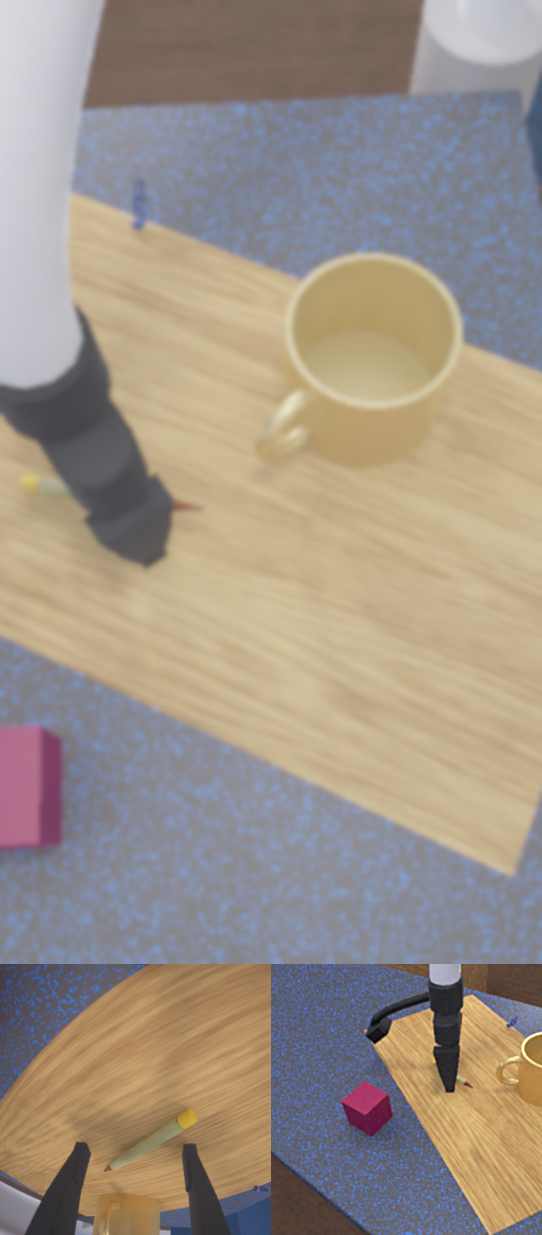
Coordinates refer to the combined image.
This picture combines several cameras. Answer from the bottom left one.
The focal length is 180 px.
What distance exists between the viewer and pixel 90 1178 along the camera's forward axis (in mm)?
187

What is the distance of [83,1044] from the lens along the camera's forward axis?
8.7 centimetres

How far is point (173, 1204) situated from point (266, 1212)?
1105mm

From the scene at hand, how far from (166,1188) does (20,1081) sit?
0.597 feet

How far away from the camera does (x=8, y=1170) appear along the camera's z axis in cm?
23.3

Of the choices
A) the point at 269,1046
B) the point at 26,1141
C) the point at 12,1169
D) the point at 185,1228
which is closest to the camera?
the point at 269,1046

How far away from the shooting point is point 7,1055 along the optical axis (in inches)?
3.75

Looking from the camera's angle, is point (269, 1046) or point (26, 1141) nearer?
point (269, 1046)

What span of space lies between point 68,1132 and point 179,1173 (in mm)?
109

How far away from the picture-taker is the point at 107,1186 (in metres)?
0.198

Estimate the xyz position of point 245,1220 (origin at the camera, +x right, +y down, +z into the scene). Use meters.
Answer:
(0.569, 0.664, 0.685)

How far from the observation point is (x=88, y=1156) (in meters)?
0.133

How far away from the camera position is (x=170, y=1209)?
24.6cm

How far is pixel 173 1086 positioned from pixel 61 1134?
0.098m

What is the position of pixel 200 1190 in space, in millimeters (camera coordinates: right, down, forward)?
(36, 52, 88)

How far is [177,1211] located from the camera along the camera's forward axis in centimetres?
25.7

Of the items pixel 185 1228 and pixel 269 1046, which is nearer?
pixel 269 1046
